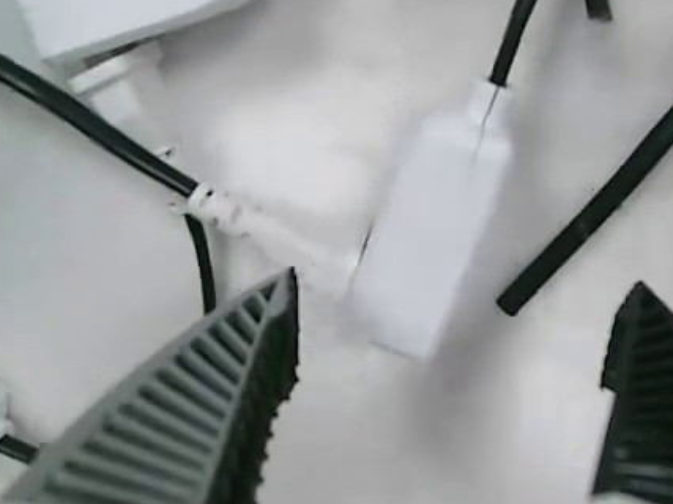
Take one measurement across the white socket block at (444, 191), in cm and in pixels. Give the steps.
Real span ≈ 5.7 cm
Edges: (380, 345), (490, 84)
Apparent span = √((490 − 380)² + (345 − 84)²) = 283 px
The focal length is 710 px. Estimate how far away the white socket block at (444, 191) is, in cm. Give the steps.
Depth = focal length × real span / apparent span = 710 × 5.7 / 283 = 14.3 cm
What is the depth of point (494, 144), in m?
0.13
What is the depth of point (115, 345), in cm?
17.4
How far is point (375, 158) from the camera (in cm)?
14.2
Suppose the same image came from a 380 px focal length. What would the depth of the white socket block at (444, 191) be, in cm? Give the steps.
Depth = focal length × real span / apparent span = 380 × 5.7 / 283 = 7.7 cm
